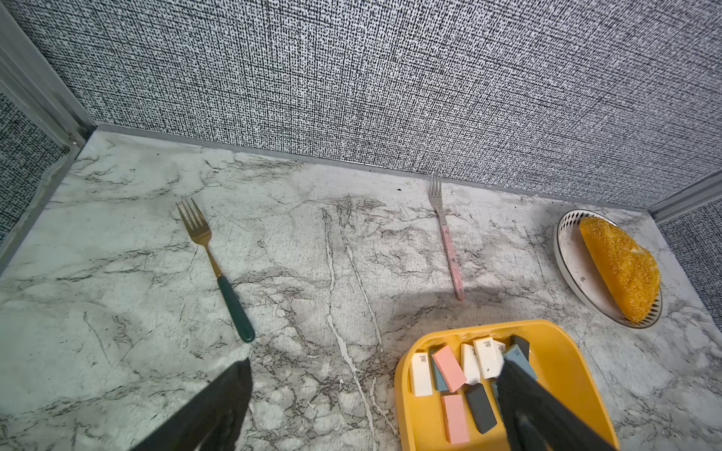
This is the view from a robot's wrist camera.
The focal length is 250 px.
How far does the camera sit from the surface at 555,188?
Close to 0.548 m.

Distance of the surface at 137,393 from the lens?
I'd say 0.247 m.

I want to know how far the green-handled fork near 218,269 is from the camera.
It's 0.311 m away.

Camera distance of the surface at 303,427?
The surface at 303,427 sits about 0.266 m away.

